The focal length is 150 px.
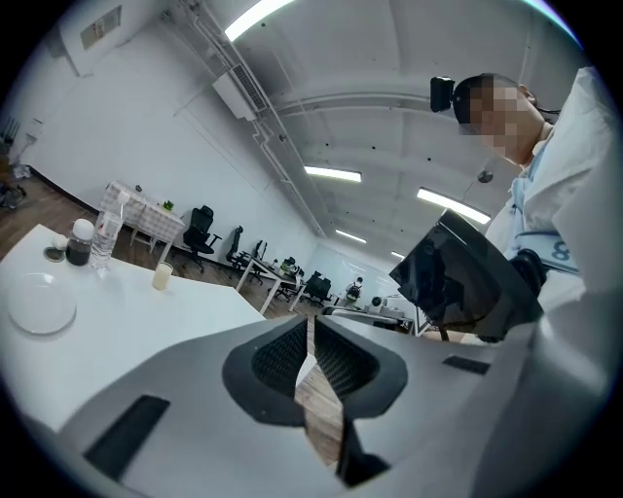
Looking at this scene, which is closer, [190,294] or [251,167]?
[190,294]

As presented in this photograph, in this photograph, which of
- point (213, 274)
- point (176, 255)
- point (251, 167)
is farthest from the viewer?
point (251, 167)

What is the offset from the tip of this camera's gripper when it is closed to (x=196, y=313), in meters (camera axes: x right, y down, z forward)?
(-0.381, 0.167, 0.276)

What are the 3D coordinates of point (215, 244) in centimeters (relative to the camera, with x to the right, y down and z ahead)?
(-212.5, -3.8, 297.6)

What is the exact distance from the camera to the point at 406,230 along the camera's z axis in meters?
4.331

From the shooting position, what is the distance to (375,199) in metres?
3.879

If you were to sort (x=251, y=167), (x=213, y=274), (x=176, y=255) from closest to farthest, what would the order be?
(x=176, y=255) → (x=213, y=274) → (x=251, y=167)

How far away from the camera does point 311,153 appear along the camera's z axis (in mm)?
3380

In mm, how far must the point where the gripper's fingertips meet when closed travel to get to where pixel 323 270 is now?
5729

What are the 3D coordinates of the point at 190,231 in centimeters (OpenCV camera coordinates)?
(-205.0, -26.2, 210.6)

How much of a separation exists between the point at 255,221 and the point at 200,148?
83.96 inches

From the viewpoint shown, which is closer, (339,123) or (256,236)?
(339,123)

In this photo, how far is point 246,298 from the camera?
8.752 ft

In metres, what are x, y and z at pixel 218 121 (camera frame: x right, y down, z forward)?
(-1.765, -2.411, 2.039)

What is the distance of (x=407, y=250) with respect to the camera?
539.6cm

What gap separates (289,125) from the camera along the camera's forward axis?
2.759m

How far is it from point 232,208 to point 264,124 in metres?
1.899

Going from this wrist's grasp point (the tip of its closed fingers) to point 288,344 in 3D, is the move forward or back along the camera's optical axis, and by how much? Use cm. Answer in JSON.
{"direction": "back", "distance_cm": 3.0}

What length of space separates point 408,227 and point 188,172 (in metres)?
5.721

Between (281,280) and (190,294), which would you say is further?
(281,280)

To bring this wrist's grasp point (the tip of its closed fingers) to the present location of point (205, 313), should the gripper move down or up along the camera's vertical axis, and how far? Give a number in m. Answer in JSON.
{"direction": "down", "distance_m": 0.180}

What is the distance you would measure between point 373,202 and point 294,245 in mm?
3174

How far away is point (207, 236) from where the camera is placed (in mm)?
2431

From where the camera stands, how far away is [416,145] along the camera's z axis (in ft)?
6.151

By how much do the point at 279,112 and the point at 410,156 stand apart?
267.9 centimetres

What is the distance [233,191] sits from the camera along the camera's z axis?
115.66 inches

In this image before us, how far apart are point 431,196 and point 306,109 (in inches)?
99.66
